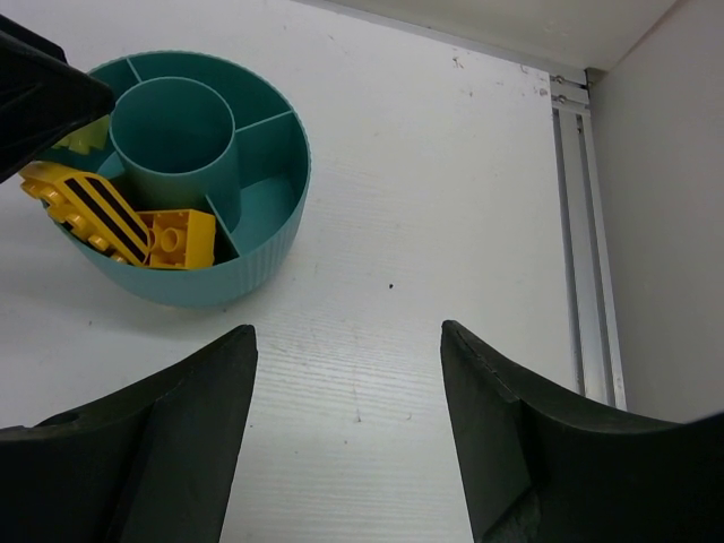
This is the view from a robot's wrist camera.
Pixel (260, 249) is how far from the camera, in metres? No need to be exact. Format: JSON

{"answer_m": 0.24}

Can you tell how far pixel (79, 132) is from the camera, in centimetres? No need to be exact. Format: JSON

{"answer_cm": 22}

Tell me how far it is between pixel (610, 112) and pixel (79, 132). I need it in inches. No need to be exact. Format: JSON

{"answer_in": 21}

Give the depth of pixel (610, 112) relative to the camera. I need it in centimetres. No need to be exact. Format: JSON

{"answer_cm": 51}

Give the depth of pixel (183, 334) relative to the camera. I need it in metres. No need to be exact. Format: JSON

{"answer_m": 0.31}

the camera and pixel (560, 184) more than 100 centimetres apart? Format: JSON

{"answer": false}

